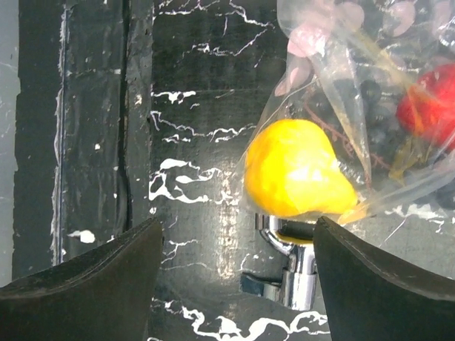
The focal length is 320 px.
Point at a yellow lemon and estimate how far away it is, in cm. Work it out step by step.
Position in the image: (296, 181)
Opposite edges: (268, 126), (311, 211)
Apparent span = sqrt((311 - 268)**2 + (211 - 126)**2) = 95 px
True span ~ 6.9 cm
Depth = focal length * true span / apparent span = 320 * 6.9 / 95 = 23.2 cm
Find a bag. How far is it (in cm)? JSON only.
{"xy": [407, 118], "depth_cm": 23.7}
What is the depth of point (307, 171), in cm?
21.8
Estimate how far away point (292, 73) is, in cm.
23.6
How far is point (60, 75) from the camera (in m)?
0.326
